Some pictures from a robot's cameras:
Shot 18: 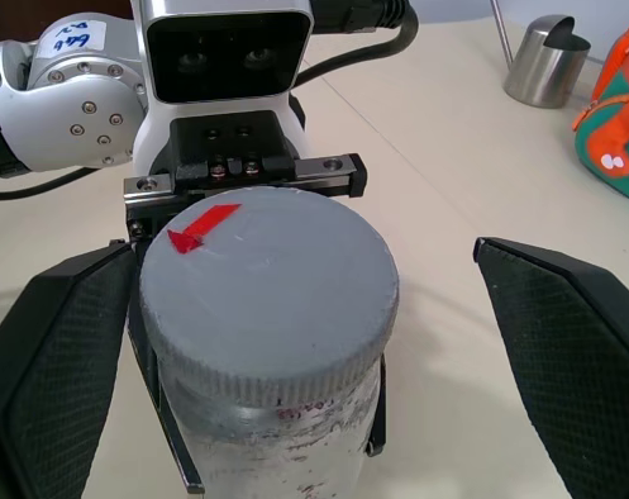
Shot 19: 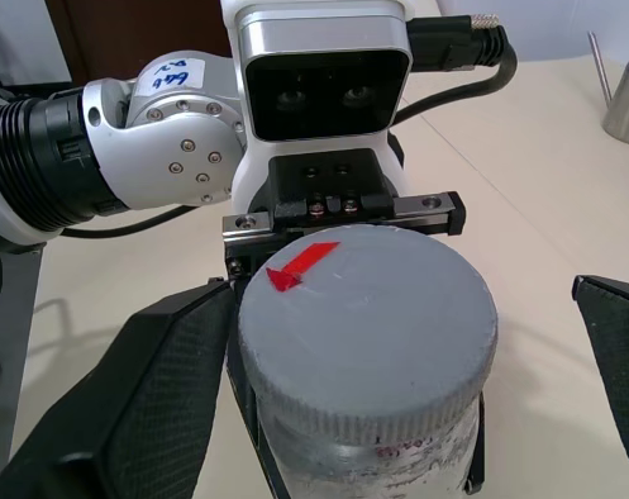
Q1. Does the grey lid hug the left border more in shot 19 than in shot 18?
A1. No.

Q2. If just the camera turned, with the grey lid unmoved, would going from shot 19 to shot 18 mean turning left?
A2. No.

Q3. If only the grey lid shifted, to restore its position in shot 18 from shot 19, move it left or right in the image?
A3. Left.

